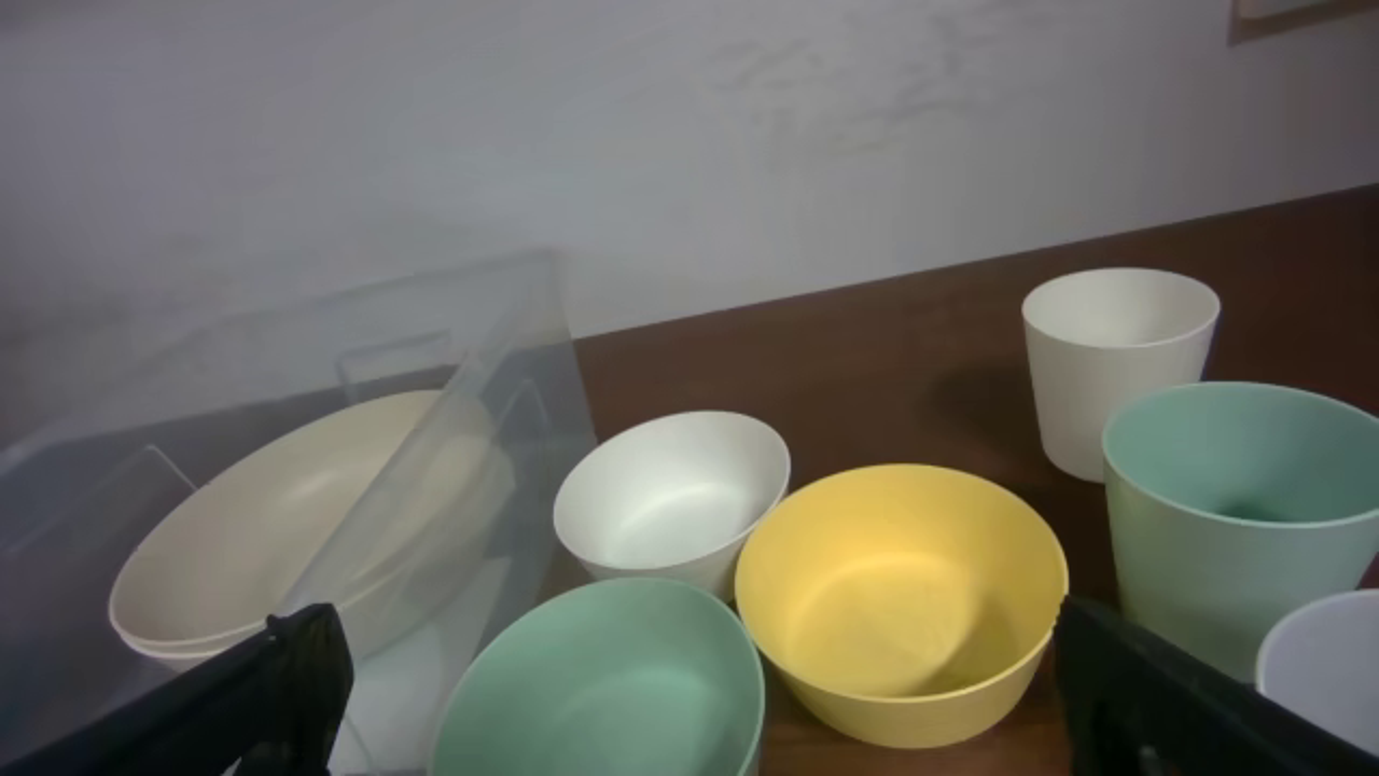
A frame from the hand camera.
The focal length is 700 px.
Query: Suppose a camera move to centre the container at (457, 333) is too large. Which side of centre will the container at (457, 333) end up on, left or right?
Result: right
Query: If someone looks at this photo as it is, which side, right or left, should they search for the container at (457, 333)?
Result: left
